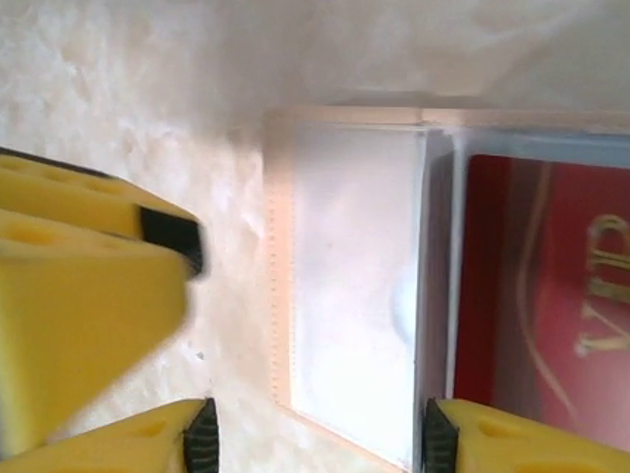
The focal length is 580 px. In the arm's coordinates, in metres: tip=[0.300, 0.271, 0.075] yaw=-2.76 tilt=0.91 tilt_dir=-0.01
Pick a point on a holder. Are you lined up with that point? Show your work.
Holder: at (348, 278)
Where the gripper would land if lowered vertically: (507, 344)
Offset right in the picture ≈ -0.060 m
Offset up in the picture ≈ 0.001 m
Picture right, in the arm's axes = (cos(yaw), sin(yaw)) = (cos(-2.76), sin(-2.76)) = (-0.928, -0.372)
Picture up, in the arm's axes = (-sin(yaw), cos(yaw)) = (0.372, -0.928)
Move = offset right × picture right + offset up × picture up = -0.060 × (-0.928, -0.372) + 0.001 × (0.372, -0.928) = (0.056, 0.021) m
New position = tip + move = (0.300, 0.271) + (0.056, 0.021) = (0.356, 0.292) m
Distance to move = √(0.056² + 0.021²) = 0.060 m
Lined up (within 0.02 m)? 0.060 ≥ 0.02, so no
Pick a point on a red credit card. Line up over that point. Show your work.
Red credit card: at (598, 306)
Where the gripper would land if lowered vertically: (507, 344)
Offset right in the picture ≈ 0.019 m
Offset up in the picture ≈ 0.013 m
Picture right, in the arm's axes = (cos(yaw), sin(yaw)) = (cos(-2.76), sin(-2.76)) = (-0.928, -0.372)
Picture up, in the arm's axes = (-sin(yaw), cos(yaw)) = (0.372, -0.928)
Move = offset right × picture right + offset up × picture up = 0.019 × (-0.928, -0.372) + 0.013 × (0.372, -0.928) = (-0.013, -0.019) m
New position = tip + move = (0.300, 0.271) + (-0.013, -0.019) = (0.287, 0.252) m
Distance to move = √((-0.013)² + (-0.019)²) = 0.023 m
Lined up before moving (within 0.02 m)? 0.023 ≥ 0.02, so no
